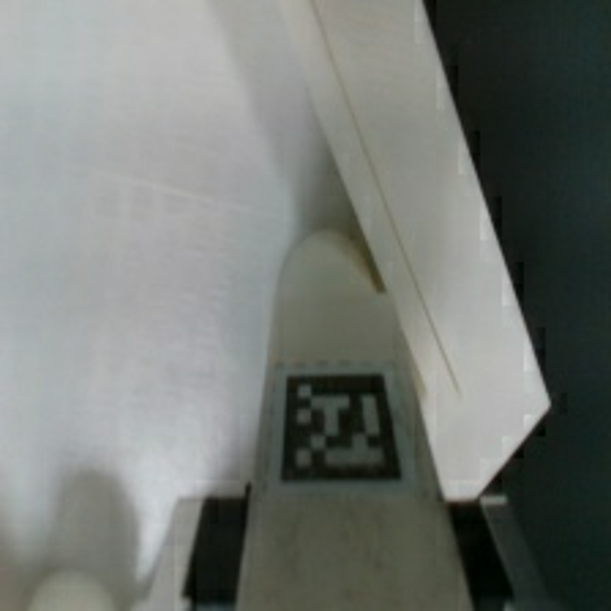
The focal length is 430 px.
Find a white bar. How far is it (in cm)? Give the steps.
Pixel: (437, 233)
Endpoints: (373, 251), (487, 214)
Size in the image = sqrt((487 - 373)^2 + (251 - 214)^2) = 120 px
Physical size: about 3.0 cm
Depth = focal length * physical size / size in the image = 430 * 3.0 / 120 = 10.8 cm
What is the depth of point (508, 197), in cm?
14.1
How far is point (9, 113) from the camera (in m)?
0.124
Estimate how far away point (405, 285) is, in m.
0.115
